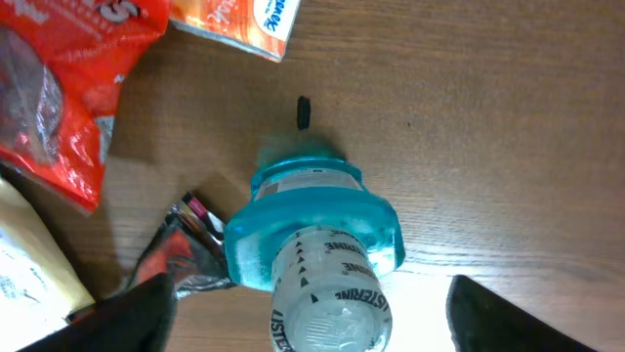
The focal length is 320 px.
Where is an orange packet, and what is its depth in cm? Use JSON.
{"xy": [246, 23], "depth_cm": 19.3}
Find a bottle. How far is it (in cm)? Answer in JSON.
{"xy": [319, 209], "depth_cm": 11.8}
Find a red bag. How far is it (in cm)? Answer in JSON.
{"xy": [74, 42], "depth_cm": 17.0}
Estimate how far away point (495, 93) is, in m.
0.24
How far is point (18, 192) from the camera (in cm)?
23.0
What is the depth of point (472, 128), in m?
0.25
